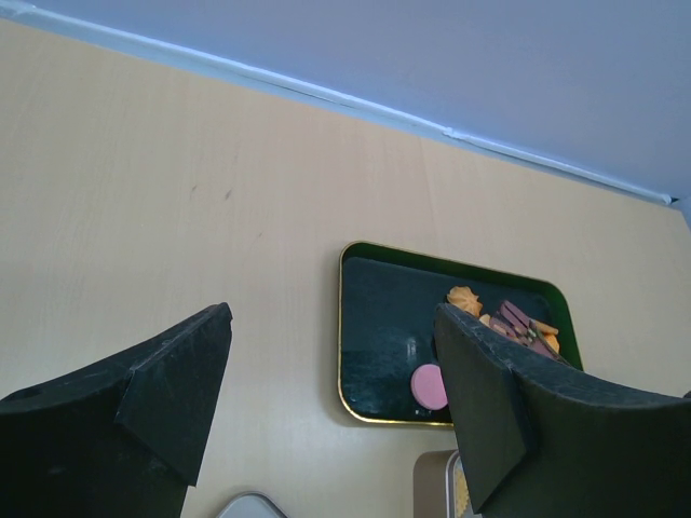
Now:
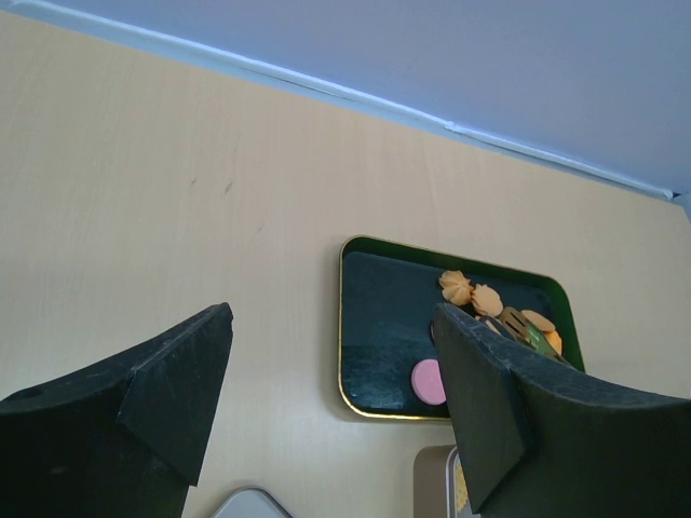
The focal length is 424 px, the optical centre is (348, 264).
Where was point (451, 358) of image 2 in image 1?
on the gripper
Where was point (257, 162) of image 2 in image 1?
[257, 168]
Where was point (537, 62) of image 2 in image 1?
[535, 68]
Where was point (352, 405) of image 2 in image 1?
[352, 410]
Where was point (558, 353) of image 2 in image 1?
[558, 356]
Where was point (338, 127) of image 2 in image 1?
[338, 134]
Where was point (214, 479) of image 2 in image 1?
[214, 484]
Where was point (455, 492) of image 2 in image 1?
[455, 498]
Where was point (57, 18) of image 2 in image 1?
[61, 27]
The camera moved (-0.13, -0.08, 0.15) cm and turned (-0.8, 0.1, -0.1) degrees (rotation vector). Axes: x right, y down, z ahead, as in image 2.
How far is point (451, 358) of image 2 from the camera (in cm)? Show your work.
Same point in image 1: it moves with the camera, so can't triangulate
Estimated depth ≈ 12.6 cm
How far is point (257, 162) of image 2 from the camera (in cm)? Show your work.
Same point in image 1: (257, 168)
Lens distortion: small
Without the rotation = (257, 168) rotated by (0.8, -0.1, 0.1) degrees = (256, 162)
Shift in x = 256 − 257 = -1 px, too small to triangulate
Estimated depth ≈ 45.8 cm
